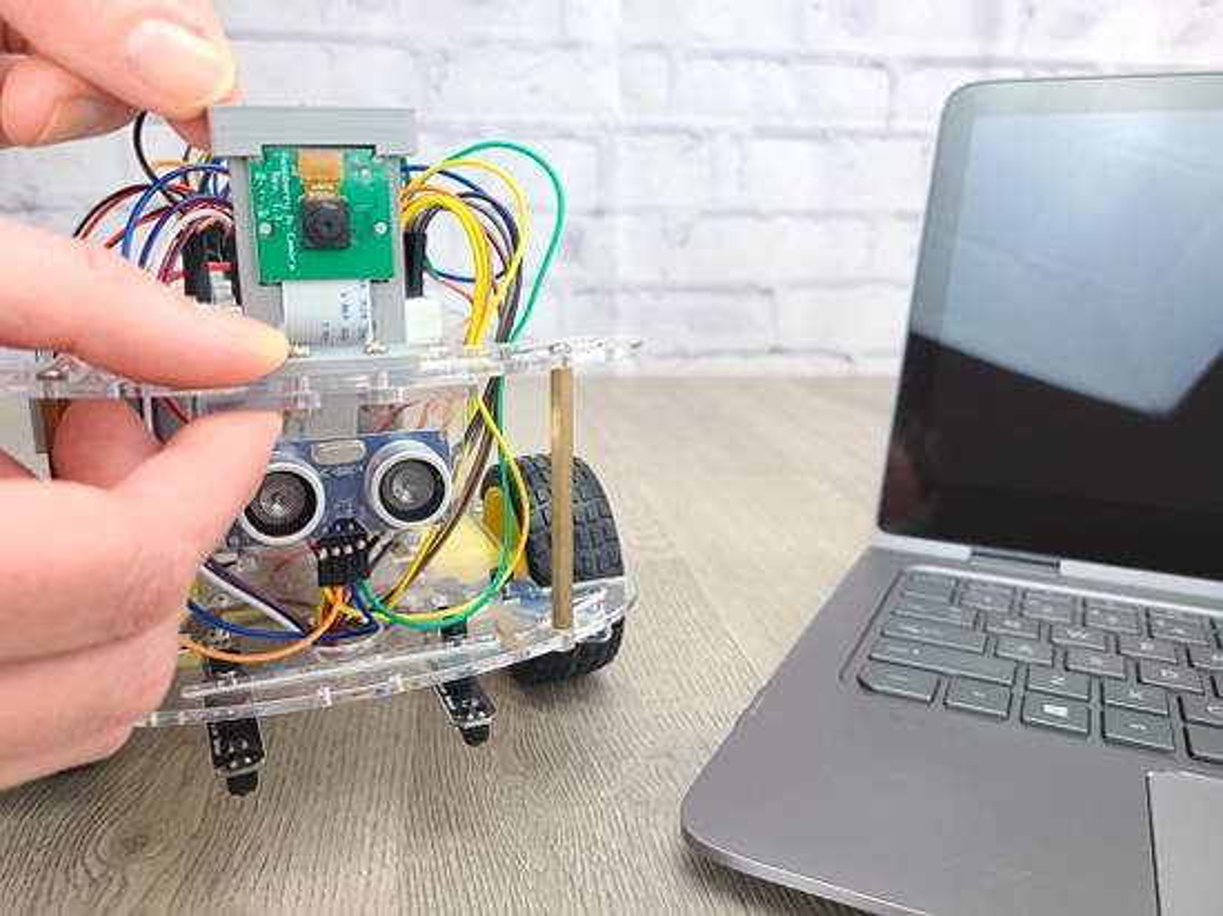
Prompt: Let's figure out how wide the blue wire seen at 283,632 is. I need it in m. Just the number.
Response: 0.002

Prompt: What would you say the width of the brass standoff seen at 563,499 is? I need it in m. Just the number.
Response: 0.004

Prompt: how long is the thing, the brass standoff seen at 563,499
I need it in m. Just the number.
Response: 0.052

